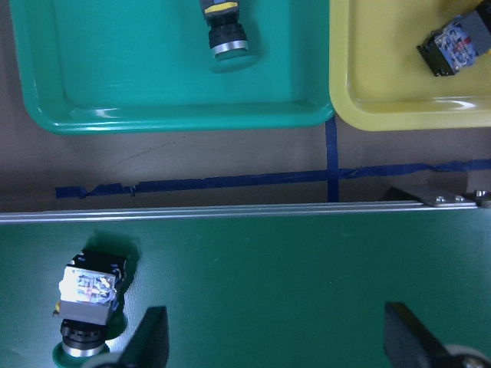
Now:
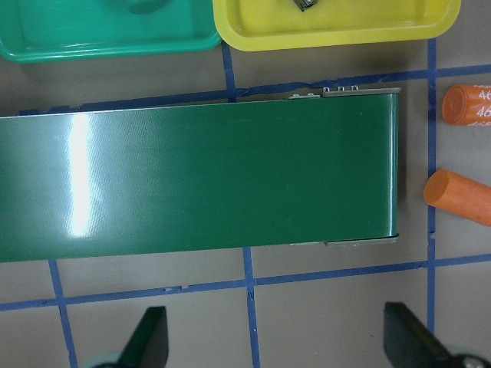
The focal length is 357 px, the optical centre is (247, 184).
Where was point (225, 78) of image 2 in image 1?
[326, 156]
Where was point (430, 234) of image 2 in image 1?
out of view
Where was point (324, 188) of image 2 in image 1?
[464, 320]
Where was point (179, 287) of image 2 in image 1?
out of view
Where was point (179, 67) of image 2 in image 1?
[267, 141]
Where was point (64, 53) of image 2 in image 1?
[123, 124]
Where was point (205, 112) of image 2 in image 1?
[320, 221]
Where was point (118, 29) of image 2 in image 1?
[192, 90]
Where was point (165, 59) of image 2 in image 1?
[250, 130]
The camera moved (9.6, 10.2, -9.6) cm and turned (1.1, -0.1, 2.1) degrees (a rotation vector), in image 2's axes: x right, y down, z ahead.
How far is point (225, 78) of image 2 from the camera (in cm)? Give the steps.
In image 1: (326, 156)
Lens distortion: small
Without the rotation = (326, 156) rotated by (-1.1, 0.1, -2.1) degrees = (326, 160)
Parallax in x = 326 − 225 = 101 px
Pixels from centre = 326 − 247 = 79 px
Depth = (focal length × move right − pixels from centre × move ahead) ÷ parallax = (357 × 9.6 − 79 × (-9.6)) ÷ 101 = (3427.2 − (-758.4)) ÷ 101 = 4185.6 ÷ 101 = 41.4 cm
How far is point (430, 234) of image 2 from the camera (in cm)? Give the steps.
In image 1: out of view, so can't triangulate
Estimated depth ≈ 46.3 cm
